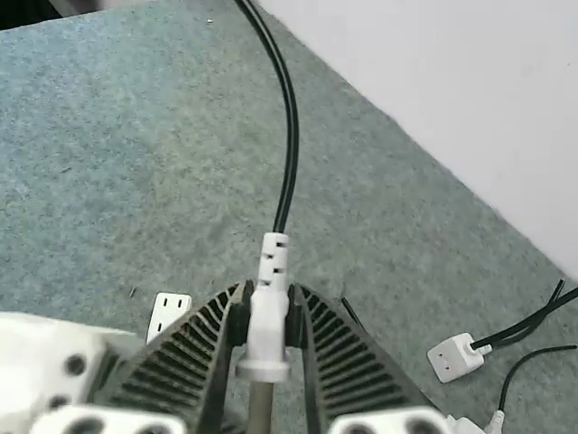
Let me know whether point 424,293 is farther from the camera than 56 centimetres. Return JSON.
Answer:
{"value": false}
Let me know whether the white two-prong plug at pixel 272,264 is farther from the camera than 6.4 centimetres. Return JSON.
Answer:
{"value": true}
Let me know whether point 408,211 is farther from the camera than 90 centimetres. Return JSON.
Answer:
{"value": false}
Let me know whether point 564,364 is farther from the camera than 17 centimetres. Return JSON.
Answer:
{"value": true}
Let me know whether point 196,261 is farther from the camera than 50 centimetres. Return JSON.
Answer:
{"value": false}
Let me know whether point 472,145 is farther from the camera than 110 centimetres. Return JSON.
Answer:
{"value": false}
